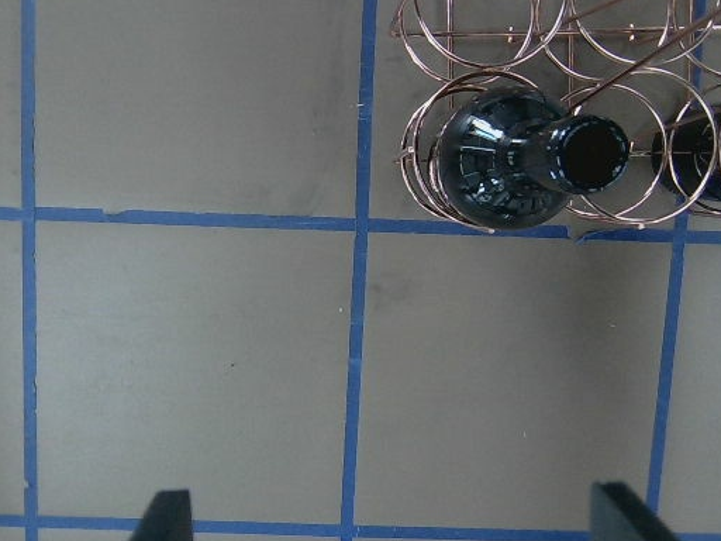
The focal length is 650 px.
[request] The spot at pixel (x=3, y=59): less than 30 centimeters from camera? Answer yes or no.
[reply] no
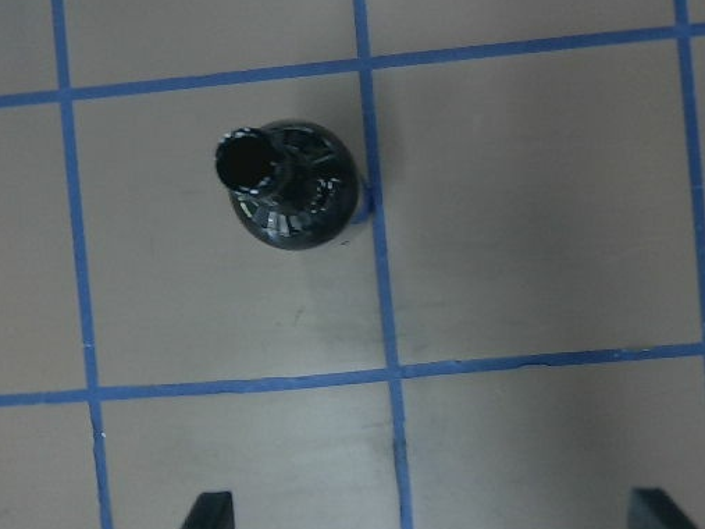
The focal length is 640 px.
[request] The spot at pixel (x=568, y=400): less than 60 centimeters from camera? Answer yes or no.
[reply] yes
